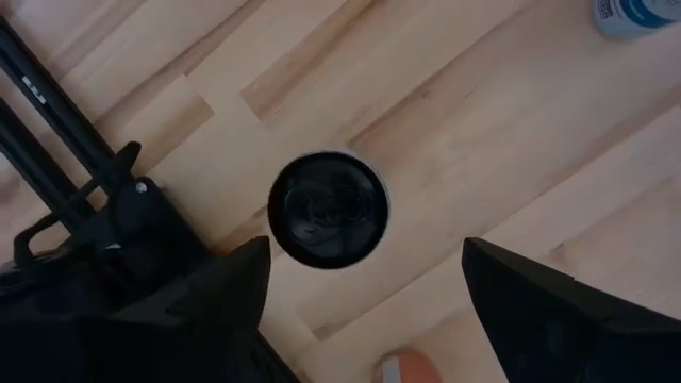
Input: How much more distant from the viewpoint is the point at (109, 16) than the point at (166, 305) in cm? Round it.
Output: Around 24 cm, I think.
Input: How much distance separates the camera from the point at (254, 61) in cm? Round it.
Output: About 30 cm from the camera.
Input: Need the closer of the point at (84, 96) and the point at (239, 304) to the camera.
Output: The point at (239, 304) is nearer.
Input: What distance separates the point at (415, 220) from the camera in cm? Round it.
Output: Around 31 cm.
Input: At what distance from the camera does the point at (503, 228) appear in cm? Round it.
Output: The camera is 31 cm from the point at (503, 228).
